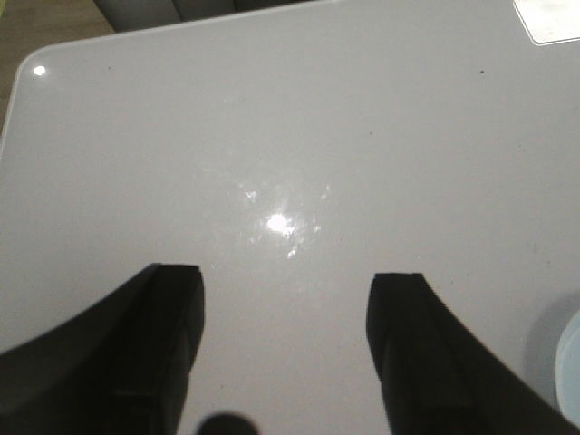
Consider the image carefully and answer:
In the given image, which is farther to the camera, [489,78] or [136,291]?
[489,78]

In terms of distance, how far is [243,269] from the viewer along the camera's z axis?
0.461m

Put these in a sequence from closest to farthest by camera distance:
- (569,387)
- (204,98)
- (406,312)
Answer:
(406,312) < (569,387) < (204,98)

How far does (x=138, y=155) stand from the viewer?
21.56 inches

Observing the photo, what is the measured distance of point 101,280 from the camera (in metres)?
0.472

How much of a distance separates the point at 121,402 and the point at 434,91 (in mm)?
539

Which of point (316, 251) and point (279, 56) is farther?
point (279, 56)

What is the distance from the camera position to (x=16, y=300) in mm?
471

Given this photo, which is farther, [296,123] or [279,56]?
[279,56]

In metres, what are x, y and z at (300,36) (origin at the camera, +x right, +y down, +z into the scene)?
(0.013, -0.222, 0.617)

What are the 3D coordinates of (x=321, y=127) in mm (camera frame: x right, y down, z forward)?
(37, -85, 540)

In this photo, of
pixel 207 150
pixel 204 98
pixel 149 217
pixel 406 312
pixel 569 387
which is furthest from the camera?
pixel 204 98

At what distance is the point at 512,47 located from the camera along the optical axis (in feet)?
1.864

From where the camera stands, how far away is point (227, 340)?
0.428m

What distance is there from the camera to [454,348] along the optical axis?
0.279 ft

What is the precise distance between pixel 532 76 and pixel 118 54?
1.802 feet

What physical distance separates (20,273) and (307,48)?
0.442 meters

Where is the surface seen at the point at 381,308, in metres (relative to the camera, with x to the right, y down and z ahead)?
(0.021, 0.025, 0.101)

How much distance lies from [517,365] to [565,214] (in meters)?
0.165

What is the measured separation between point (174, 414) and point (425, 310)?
0.056 metres

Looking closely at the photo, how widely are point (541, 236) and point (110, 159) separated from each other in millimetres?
491

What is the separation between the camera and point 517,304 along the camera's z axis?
0.417m

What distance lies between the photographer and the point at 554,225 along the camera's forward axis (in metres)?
0.450
